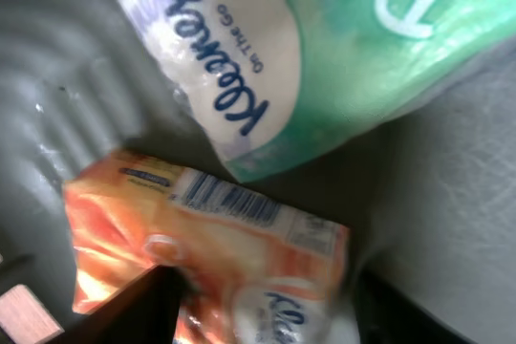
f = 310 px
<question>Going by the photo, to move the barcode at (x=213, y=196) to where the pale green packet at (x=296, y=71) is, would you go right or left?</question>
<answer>Right</answer>
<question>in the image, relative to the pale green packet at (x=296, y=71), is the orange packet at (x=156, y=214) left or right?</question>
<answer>Left</answer>
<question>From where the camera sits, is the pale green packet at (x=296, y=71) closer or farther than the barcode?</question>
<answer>Closer</answer>
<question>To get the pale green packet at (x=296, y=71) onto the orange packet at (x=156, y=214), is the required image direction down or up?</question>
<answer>Down</answer>
